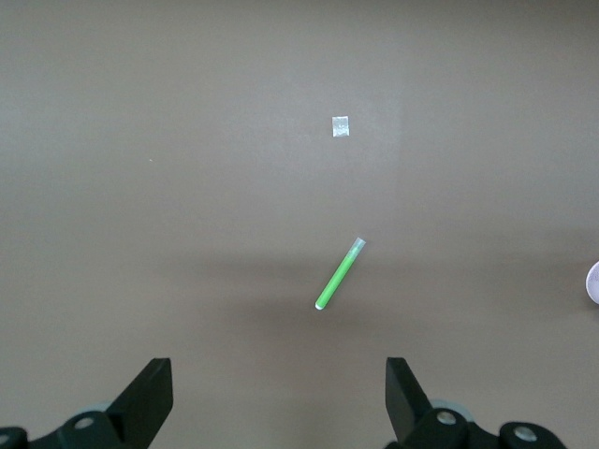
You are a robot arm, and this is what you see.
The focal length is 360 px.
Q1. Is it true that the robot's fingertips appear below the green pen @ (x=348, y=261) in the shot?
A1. yep

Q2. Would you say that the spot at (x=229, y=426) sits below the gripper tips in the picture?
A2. yep

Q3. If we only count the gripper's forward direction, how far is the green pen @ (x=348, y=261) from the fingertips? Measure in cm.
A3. approximately 40.3 centimetres

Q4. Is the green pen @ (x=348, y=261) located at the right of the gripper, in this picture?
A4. yep

